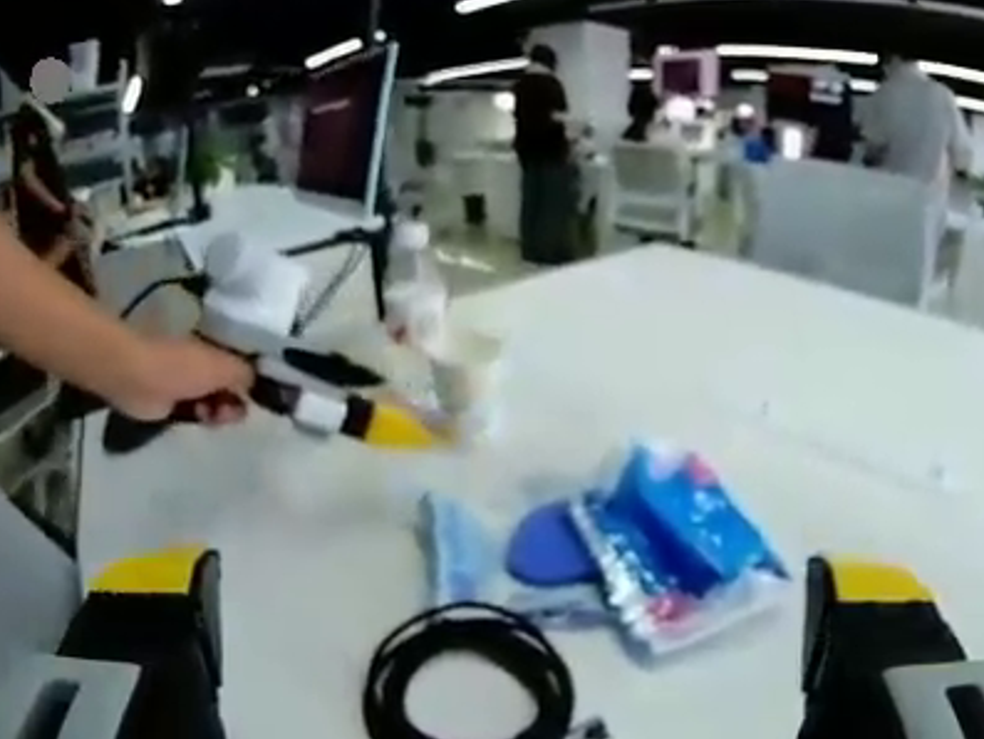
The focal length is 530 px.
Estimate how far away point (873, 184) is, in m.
1.00
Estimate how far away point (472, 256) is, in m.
4.10
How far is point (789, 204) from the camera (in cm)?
114.7
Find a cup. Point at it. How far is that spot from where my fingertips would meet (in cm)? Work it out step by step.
Where the fingertips would meet: pixel (547, 544), depth ≈ 12.8 cm
Cup: pixel (467, 375), depth ≈ 43.2 cm
Ahead = object depth - fingertip depth = 43.2 - 12.8 = 30.4 cm
Right of the fingertips ≈ -4.1 cm
Down from the fingertips ≈ -1.8 cm
Straight-line distance = √(ahead² + right² + down²) = √(30.4² + (-4.1)² + (-1.8)²) = 30.7 cm
